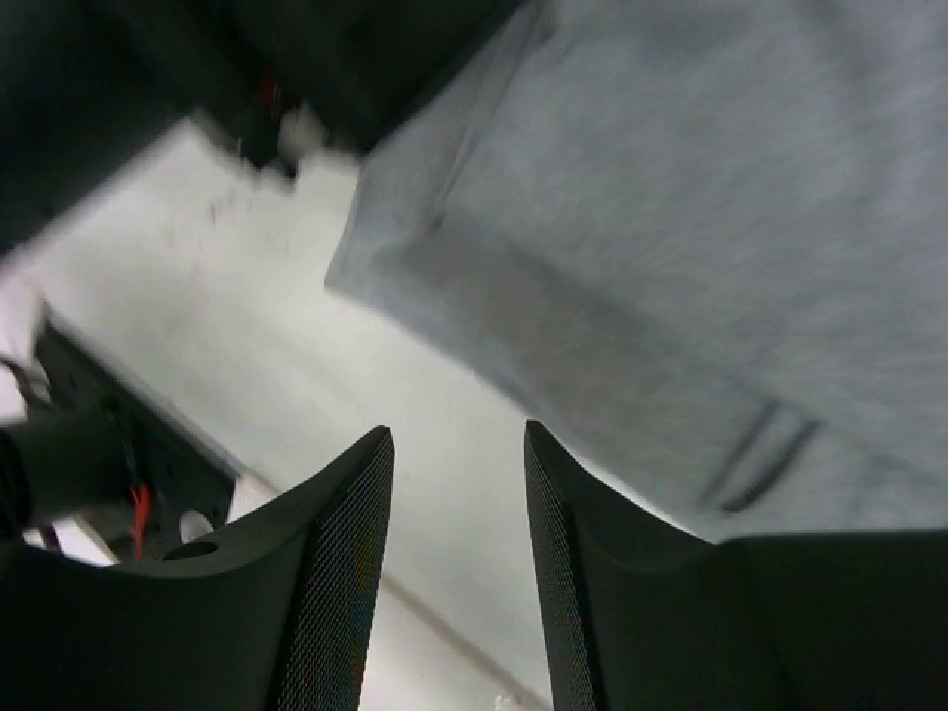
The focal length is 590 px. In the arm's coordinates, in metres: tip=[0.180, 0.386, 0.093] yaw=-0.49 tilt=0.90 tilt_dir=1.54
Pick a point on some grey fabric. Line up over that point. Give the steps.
Grey fabric: at (662, 215)
Where the gripper would land: (559, 396)
Offset right in the picture ≈ 0.039 m
Offset up in the picture ≈ 0.058 m
Picture right, in the arm's axes = (cos(yaw), sin(yaw)) = (cos(-0.49), sin(-0.49)) = (0.882, -0.471)
Picture up, in the arm's axes = (-sin(yaw), cos(yaw)) = (0.471, 0.882)
Move = offset right × picture right + offset up × picture up = 0.039 × (0.882, -0.471) + 0.058 × (0.471, 0.882) = (0.062, 0.033) m
New position = tip + move = (0.180, 0.386) + (0.062, 0.033) = (0.242, 0.419) m
Distance to move = √(0.062² + 0.033²) = 0.070 m
Lined up to begin with (within 0.02 m)? 0.070 ≥ 0.02, so no
